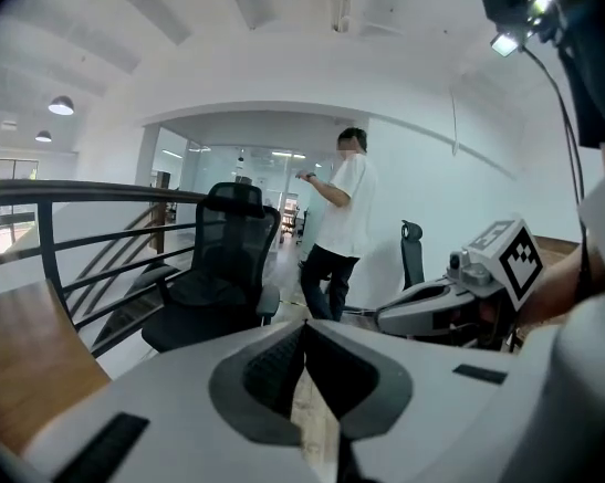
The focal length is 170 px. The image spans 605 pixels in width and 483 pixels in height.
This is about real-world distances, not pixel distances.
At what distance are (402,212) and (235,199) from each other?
153.9cm

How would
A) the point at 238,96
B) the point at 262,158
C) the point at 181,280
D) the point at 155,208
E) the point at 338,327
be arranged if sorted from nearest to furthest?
1. the point at 338,327
2. the point at 181,280
3. the point at 238,96
4. the point at 155,208
5. the point at 262,158

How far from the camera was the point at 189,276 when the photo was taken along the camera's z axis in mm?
833

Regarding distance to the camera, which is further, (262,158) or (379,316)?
(262,158)

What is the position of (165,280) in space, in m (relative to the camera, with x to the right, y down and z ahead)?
(-0.710, 0.205, 0.713)

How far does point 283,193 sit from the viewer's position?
366.2 centimetres

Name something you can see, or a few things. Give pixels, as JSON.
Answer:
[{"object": "dark railing", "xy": [80, 192]}]

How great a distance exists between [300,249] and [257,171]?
216.3 centimetres

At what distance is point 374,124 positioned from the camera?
4.741 feet

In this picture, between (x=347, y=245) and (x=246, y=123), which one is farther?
(x=246, y=123)

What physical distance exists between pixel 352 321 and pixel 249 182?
1.916m

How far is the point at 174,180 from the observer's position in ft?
10.663

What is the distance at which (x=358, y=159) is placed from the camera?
99.5 cm

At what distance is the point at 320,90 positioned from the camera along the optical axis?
54.56 inches

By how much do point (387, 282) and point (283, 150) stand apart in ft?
11.199

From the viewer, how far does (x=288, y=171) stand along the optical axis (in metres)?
3.580

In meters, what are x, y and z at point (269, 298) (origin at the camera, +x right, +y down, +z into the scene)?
(-0.139, 0.243, 0.676)

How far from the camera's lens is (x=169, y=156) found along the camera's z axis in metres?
2.952
